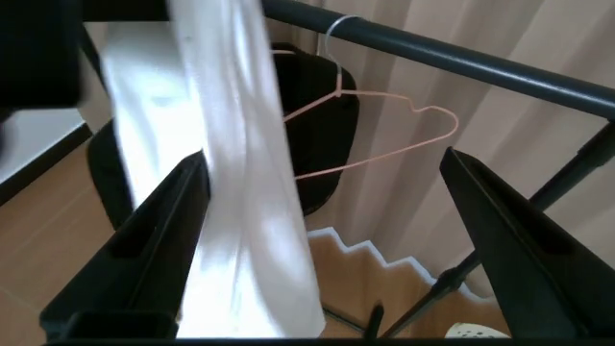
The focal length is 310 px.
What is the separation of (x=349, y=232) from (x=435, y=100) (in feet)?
2.25

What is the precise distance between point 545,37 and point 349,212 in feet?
2.64

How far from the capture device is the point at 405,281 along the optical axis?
4.361 feet

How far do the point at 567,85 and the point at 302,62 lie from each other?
32.2 cm

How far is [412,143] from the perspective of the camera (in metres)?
0.92

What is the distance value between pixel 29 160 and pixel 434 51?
187.9cm

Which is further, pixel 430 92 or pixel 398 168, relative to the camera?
pixel 398 168

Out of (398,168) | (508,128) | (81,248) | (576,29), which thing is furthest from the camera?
(81,248)

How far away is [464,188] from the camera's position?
128mm

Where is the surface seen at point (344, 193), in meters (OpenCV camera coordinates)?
(0.146, 0.080, 1.159)

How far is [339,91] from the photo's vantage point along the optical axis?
1.601 feet

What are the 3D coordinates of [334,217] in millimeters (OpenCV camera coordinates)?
(126, 192, 1322)

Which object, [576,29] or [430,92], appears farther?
[430,92]

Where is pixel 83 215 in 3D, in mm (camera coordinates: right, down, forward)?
(-1022, 202, 1428)

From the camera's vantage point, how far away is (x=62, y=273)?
123.3 cm

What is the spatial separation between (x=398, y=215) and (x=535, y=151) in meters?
0.49

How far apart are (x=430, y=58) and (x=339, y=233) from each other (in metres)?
1.16

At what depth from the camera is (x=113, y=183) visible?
18.73 inches

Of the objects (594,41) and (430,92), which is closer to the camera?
(594,41)

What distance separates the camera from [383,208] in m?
1.18

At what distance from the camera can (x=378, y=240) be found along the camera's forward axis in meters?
1.33

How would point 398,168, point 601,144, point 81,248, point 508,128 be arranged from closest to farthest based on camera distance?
point 601,144 < point 508,128 < point 398,168 < point 81,248

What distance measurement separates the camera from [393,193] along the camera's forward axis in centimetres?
109.8
